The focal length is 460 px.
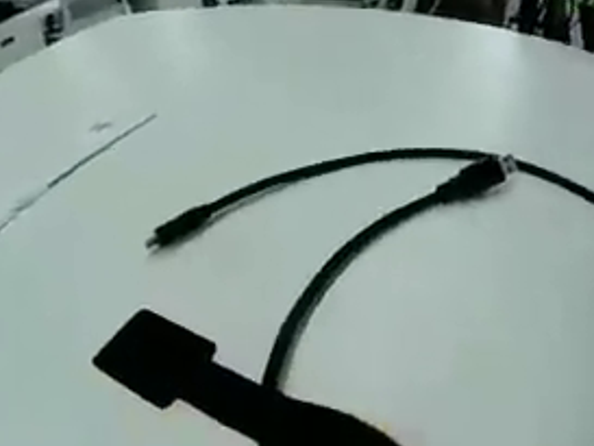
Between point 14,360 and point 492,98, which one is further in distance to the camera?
point 492,98

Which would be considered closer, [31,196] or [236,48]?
[31,196]

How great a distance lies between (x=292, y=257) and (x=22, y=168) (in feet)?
0.87

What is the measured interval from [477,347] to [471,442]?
4.1 centimetres

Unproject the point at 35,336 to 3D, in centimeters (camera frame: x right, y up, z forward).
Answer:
(-12.3, -4.9, 18.6)

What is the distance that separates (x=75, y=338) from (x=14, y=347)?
35mm

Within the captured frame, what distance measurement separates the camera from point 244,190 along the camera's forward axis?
252mm

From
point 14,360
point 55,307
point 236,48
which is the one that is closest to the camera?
point 14,360

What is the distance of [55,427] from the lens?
0.15 metres

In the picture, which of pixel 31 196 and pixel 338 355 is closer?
pixel 338 355

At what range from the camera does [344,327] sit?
0.582 ft

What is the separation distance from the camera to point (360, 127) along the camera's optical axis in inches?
12.42

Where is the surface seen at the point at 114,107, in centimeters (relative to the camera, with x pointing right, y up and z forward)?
(-17.3, 11.6, 41.0)

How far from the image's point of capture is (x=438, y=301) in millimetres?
184

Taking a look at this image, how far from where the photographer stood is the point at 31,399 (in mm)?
158

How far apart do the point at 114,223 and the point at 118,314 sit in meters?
0.08

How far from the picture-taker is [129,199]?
0.888 ft

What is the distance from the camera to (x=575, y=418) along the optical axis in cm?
13.3

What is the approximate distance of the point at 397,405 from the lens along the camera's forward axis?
0.15 metres

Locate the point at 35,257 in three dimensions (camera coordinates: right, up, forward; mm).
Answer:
(-150, -15, 234)

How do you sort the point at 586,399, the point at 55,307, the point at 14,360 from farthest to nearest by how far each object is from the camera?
the point at 55,307, the point at 14,360, the point at 586,399

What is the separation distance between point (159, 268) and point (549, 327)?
0.586ft

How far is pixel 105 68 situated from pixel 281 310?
1.626 feet
